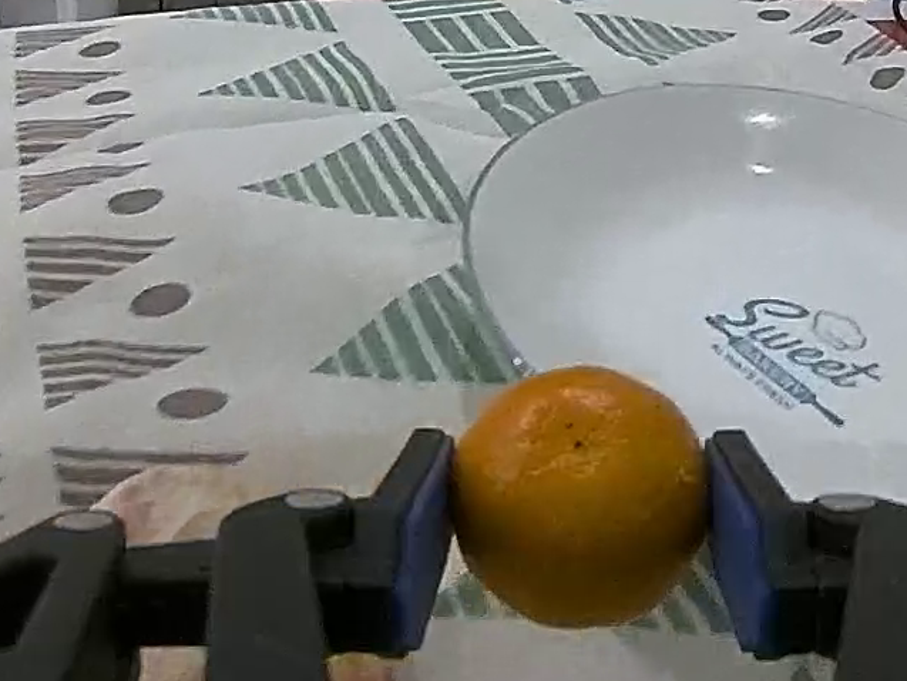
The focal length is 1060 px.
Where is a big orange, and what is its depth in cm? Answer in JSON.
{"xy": [577, 476], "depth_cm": 12.8}
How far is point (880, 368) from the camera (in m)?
0.307
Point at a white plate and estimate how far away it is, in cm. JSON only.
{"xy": [837, 284], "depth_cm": 33.9}
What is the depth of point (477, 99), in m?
0.414
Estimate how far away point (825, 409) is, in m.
0.288
